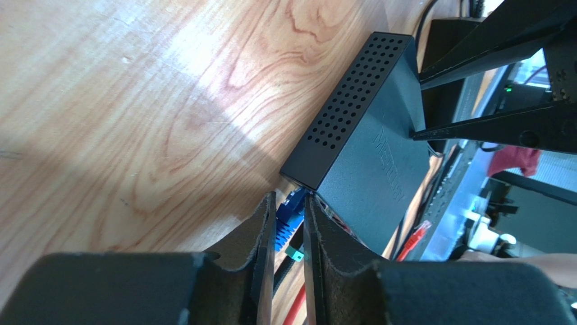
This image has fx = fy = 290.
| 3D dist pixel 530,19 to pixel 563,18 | 15 millimeters |
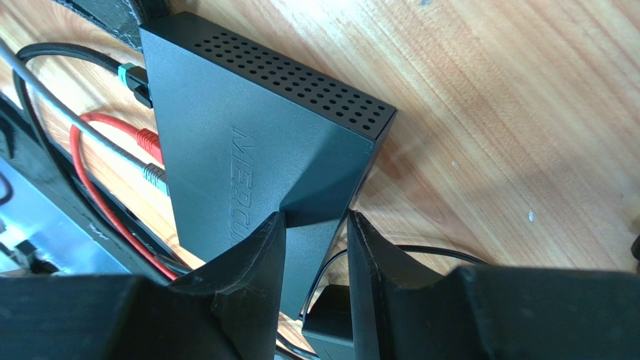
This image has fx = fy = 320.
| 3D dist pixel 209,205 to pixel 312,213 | 68 millimeters |
